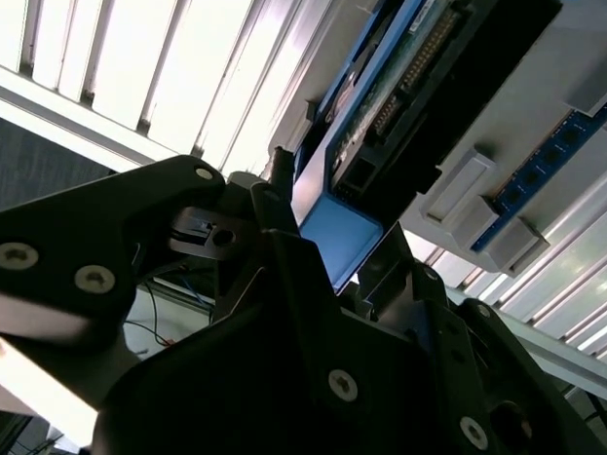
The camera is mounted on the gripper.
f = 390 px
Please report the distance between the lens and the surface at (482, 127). Roughly 243 millimeters.
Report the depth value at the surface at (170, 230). The surface at (170, 230) sits about 100 millimeters away.
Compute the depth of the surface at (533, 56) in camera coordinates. 221 millimeters or so.
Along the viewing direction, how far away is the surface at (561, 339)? It's about 348 millimeters away.
